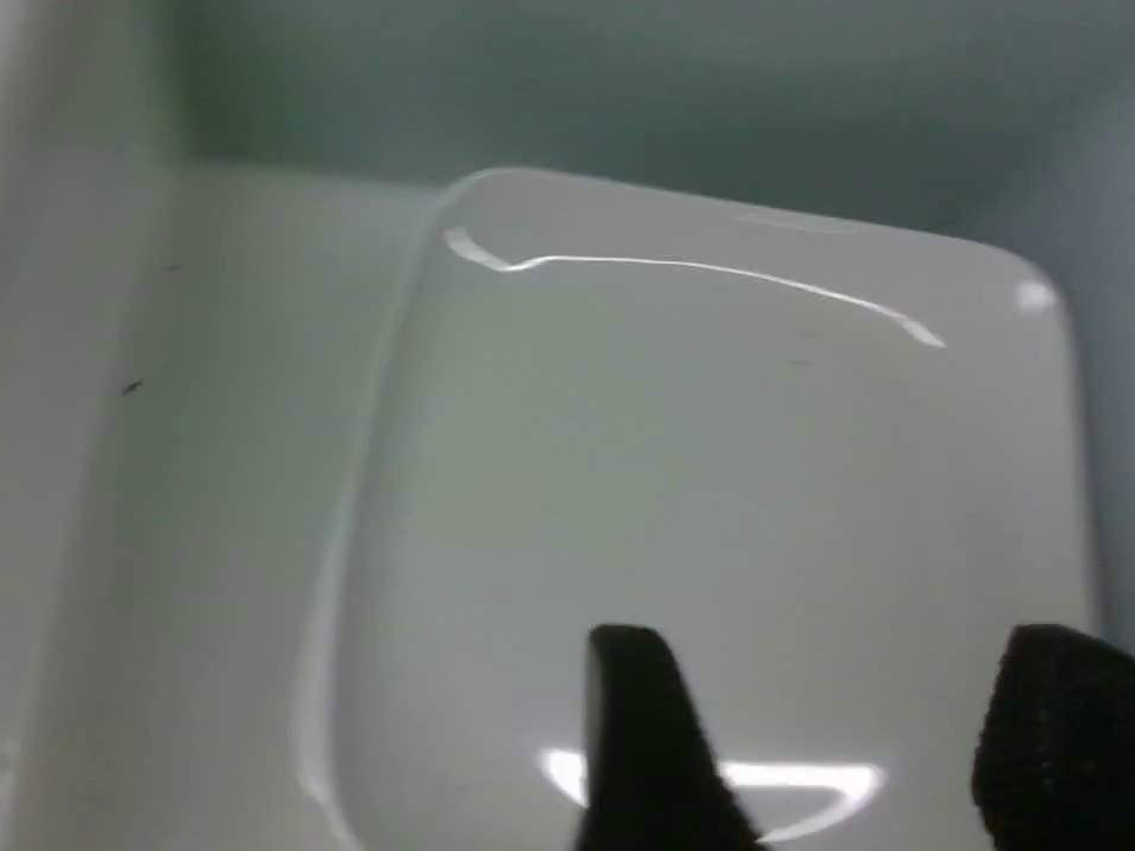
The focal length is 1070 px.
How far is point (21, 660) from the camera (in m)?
0.319
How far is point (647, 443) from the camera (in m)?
0.359
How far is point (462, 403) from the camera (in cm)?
34.6
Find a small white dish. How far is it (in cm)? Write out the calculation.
Position in the image: (725, 445)
Opposite edges: (349, 494), (1090, 614)
Span in the image = √((1090 - 349)² + (614 - 494)²) = 751 px
True span ≈ 23.3 cm
Distance = focal length × true span / span in the image = 1070 × 23.3 / 751 = 33.2 cm
